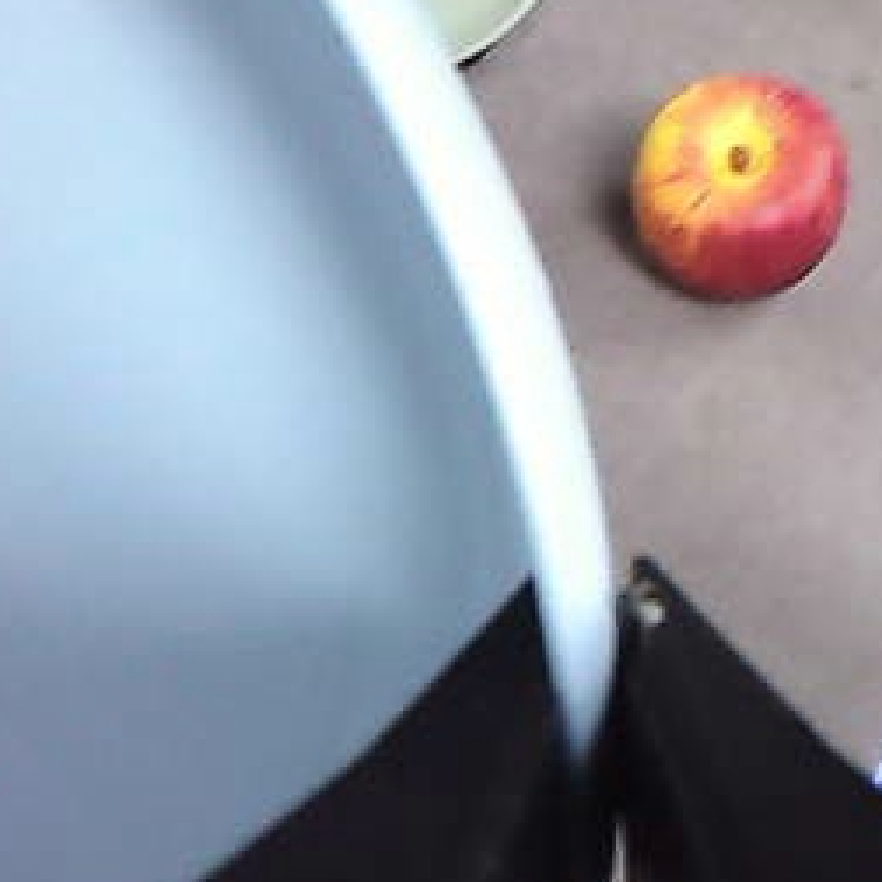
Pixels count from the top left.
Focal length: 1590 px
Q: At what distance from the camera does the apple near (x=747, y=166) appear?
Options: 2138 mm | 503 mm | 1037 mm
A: 503 mm
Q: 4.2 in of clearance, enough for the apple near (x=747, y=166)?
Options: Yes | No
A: Yes
